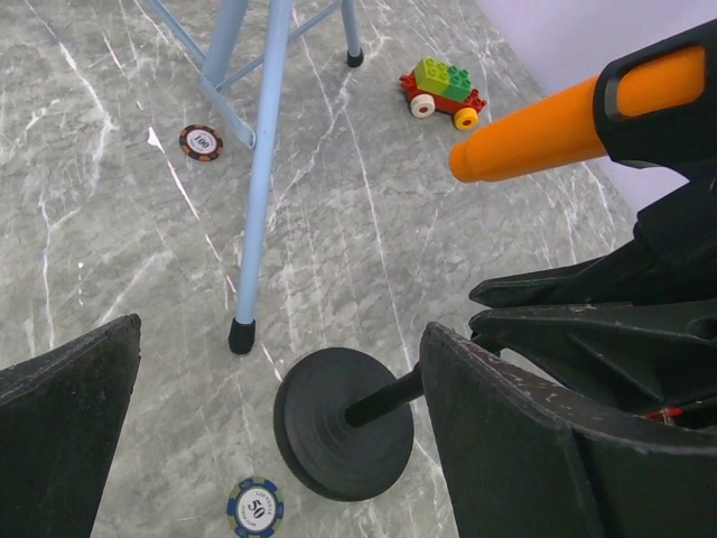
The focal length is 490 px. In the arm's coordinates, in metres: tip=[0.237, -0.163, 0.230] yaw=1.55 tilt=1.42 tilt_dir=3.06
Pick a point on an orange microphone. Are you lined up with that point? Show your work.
Orange microphone: pixel (545, 137)
Spot straight below the gripper: (167, 444)
Gap right in the picture ≈ 0.107 m
Gap up in the picture ≈ 0.093 m
Picture right, in the arm's axes = (cos(yaw), sin(yaw)) = (cos(1.55), sin(1.55)) = (0.021, 1.000)
Picture up, in the arm's axes = (-sin(yaw), cos(yaw)) = (-1.000, 0.021)
Move = gap right × picture right + gap up × picture up = 0.107 × (0.021, 1.000) + 0.093 × (-1.000, 0.021) = (-0.091, 0.109) m
Target = tip + move = (0.237, -0.163) + (-0.091, 0.109) = (0.146, -0.054) m
Distance to move = √((-0.091)² + 0.109²) = 0.142 m
Lined up (within 0.02 m)? 0.142 ≥ 0.02, so no
